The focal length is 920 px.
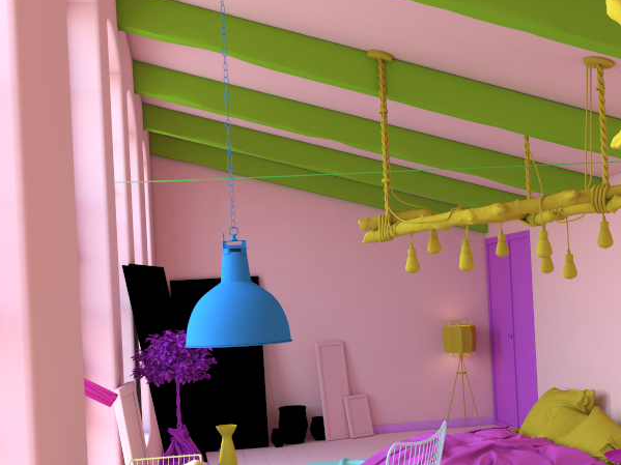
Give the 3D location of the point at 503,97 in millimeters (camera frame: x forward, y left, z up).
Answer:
(6850, -1437, 1001)

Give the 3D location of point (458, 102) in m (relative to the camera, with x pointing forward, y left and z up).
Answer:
(6.80, -1.10, 0.96)

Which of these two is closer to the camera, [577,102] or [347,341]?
[577,102]

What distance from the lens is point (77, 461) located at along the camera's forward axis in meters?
3.07

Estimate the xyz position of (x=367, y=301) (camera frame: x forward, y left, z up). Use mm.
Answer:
(12378, -772, -941)

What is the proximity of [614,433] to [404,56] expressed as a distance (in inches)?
159

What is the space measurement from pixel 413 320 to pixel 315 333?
135 centimetres

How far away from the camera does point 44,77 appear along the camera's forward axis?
2.80 m

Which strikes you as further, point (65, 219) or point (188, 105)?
point (188, 105)

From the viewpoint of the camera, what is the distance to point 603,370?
9.09 metres

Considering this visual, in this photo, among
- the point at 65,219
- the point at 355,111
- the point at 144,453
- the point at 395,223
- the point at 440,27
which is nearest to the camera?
the point at 65,219

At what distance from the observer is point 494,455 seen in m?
7.97

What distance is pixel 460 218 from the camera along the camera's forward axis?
239 inches

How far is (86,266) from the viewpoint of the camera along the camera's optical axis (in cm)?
490

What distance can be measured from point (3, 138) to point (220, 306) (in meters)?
2.09

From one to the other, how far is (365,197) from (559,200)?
659 cm

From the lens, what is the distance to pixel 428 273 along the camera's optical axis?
12524 mm

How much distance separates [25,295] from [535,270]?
9.17m

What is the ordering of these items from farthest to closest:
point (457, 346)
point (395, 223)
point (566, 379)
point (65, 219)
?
1. point (457, 346)
2. point (566, 379)
3. point (395, 223)
4. point (65, 219)

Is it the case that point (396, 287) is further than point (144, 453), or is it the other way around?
point (396, 287)

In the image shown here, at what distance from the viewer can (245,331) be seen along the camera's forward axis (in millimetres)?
4284

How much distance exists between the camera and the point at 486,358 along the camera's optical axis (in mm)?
12544

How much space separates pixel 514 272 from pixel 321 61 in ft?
19.0
